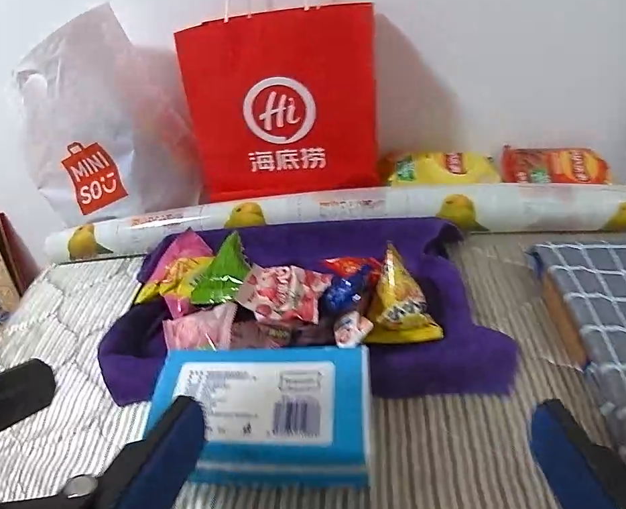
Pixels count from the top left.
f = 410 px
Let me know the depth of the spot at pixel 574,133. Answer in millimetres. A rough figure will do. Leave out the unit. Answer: 551
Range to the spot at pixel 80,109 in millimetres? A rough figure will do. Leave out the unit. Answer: 437
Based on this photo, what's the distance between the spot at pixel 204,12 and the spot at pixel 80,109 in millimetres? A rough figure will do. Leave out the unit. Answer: 216
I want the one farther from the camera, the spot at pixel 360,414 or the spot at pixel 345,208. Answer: spot at pixel 345,208
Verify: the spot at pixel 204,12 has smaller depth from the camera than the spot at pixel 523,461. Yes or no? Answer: No.
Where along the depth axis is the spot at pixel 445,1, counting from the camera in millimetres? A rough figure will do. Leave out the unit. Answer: 468
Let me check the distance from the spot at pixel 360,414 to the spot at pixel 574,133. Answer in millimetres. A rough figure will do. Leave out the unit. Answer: 577
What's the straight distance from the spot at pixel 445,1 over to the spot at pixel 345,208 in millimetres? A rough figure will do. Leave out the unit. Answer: 324
